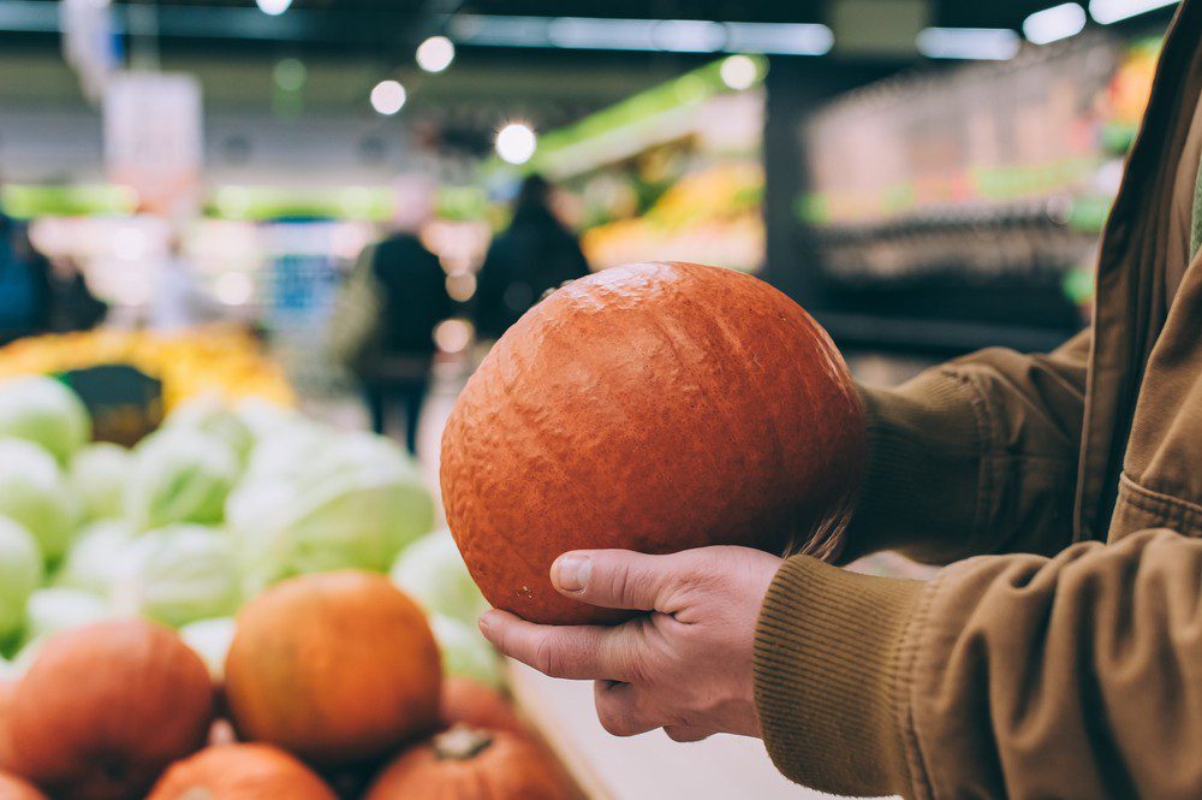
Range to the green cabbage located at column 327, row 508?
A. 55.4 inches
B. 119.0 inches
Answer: A.
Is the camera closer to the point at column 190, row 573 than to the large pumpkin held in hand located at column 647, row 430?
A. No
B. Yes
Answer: A.
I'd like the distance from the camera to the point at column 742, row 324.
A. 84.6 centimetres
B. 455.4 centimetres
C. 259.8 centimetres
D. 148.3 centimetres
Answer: A.
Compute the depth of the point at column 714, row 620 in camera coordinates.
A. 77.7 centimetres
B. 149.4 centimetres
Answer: A.
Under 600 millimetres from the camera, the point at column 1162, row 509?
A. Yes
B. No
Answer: B.
